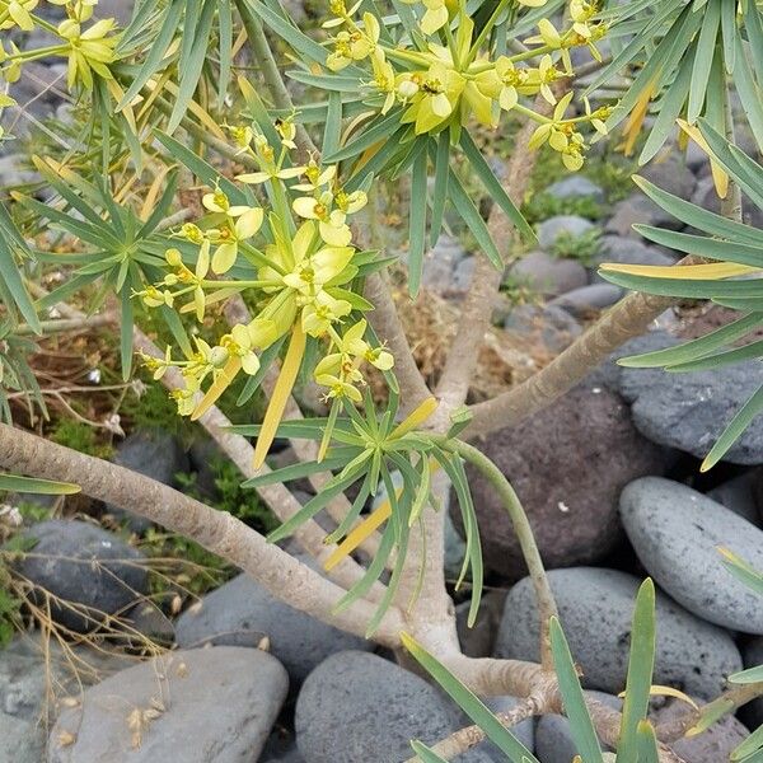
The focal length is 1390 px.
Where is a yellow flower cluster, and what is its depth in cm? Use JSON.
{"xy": [279, 284], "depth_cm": 57.2}
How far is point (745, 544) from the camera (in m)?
0.96
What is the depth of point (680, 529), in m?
0.96
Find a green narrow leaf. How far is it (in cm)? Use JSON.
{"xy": [417, 223], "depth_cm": 62.6}
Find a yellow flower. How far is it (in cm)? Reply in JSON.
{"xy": [230, 229], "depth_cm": 56.3}
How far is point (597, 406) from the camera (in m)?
1.09
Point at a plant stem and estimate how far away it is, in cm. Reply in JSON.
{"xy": [519, 529], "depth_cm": 76.9}
